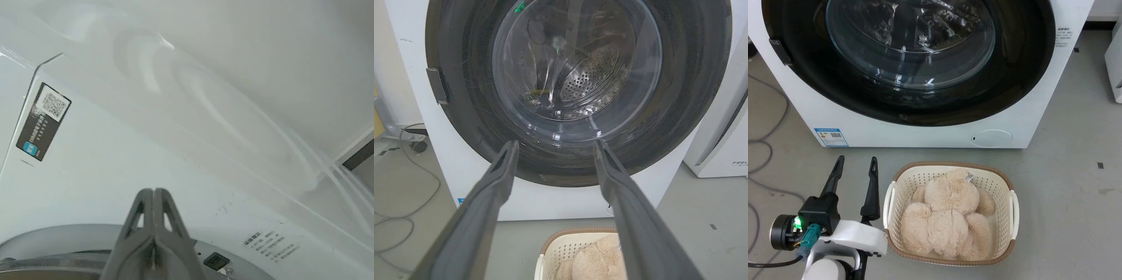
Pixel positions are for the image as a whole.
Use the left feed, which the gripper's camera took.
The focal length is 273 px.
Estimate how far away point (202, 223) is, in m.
0.25
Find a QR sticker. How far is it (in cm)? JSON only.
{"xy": [43, 121], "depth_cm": 21.7}
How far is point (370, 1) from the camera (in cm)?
53.9
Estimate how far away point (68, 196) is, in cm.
25.8
